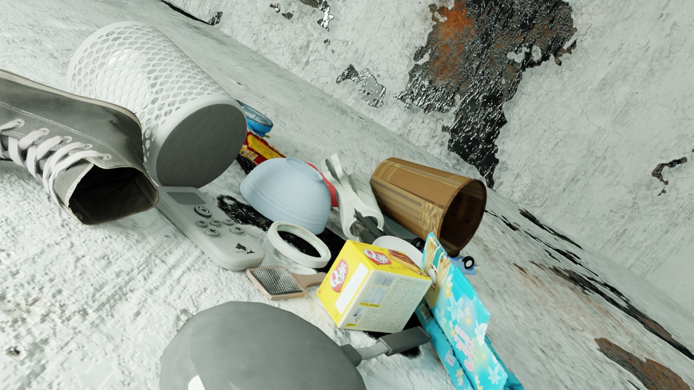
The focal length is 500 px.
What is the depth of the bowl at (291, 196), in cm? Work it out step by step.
Opposite edges: (240, 183), (330, 211)
Actual size across the view ≈ 14.7 cm
Apparent size = √((330 − 240)² + (211 − 183)²) = 94 px
Distance = focal length × actual size ÷ apparent size = 500 × 14.7 ÷ 94 = 78.2 cm
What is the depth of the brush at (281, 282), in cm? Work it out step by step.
Opposite edges: (246, 274), (326, 274)
Actual size across the view ≈ 9.4 cm
Apparent size = 326 − 246 = 80 px
Distance = focal length × actual size ÷ apparent size = 500 × 9.4 ÷ 80 = 58.8 cm
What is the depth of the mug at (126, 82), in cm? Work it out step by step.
Opposite edges: (136, 51), (136, 116)
Actual size across the view ≈ 10.5 cm
Apparent size = 116 − 51 = 65 px
Distance = focal length × actual size ÷ apparent size = 500 × 10.5 ÷ 65 = 80.8 cm
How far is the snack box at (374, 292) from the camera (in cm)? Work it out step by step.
Opposite edges: (396, 250), (349, 329)
Actual size across the view ≈ 11.0 cm
Apparent size = √((396 − 349)² + (329 − 250)²) = 92 px
Distance = focal length × actual size ÷ apparent size = 500 × 11.0 ÷ 92 = 59.8 cm
